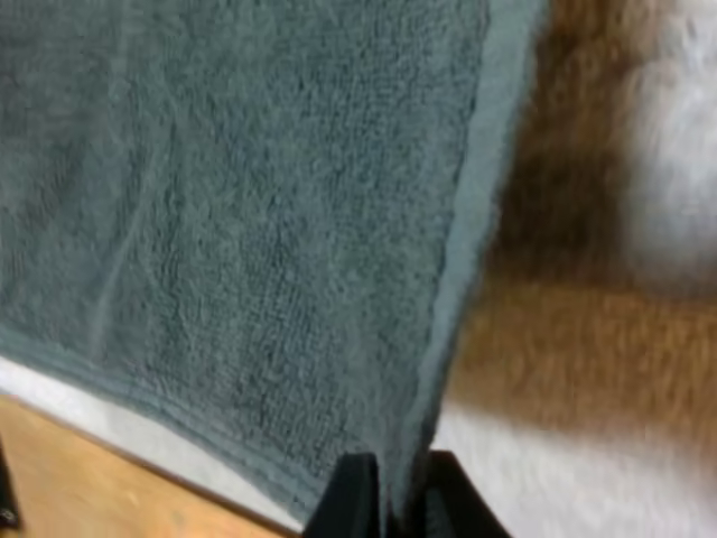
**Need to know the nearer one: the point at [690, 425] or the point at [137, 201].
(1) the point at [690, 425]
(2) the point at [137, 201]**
1

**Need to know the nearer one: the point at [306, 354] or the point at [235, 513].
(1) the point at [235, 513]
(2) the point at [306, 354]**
2

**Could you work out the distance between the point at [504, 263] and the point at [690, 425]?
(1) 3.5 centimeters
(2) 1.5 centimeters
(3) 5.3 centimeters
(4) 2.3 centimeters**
3

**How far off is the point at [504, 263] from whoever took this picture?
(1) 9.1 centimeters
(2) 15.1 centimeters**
2

